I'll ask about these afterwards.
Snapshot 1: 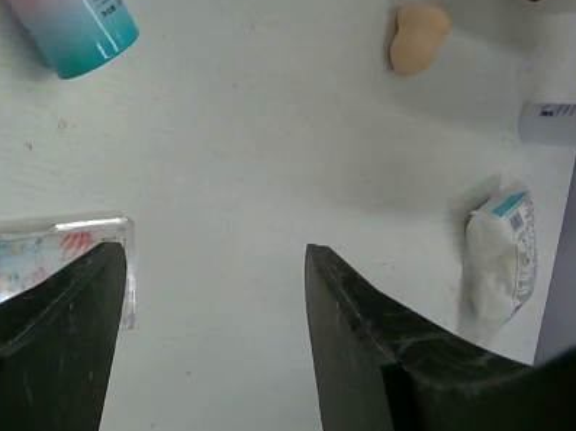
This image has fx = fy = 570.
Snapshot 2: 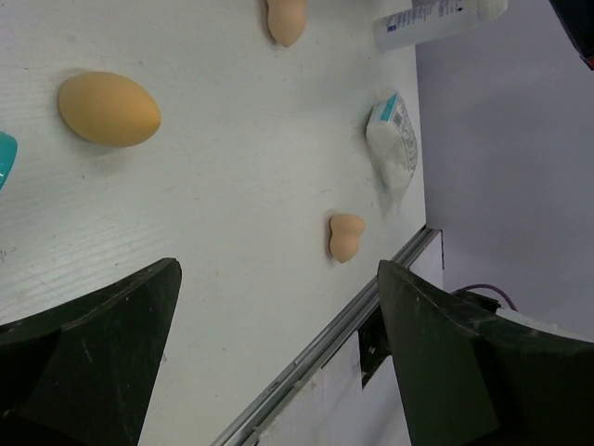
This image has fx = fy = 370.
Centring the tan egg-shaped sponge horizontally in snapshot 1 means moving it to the left.
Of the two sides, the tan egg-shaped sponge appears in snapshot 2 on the left.
